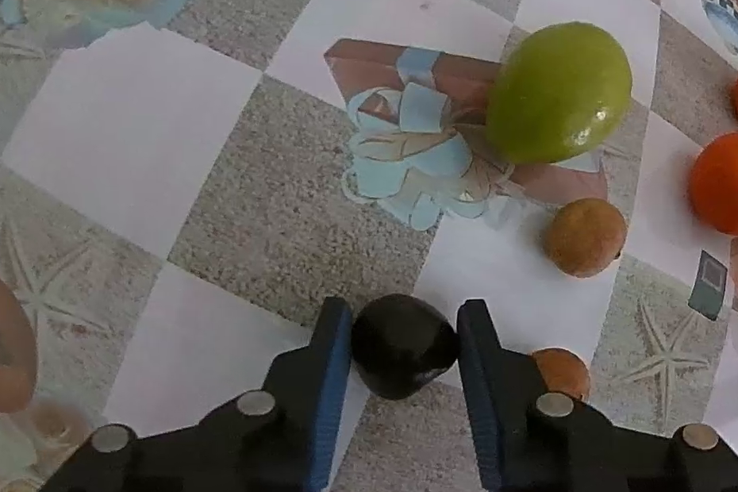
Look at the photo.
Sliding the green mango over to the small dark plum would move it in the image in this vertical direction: down.
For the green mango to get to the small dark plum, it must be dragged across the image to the left.
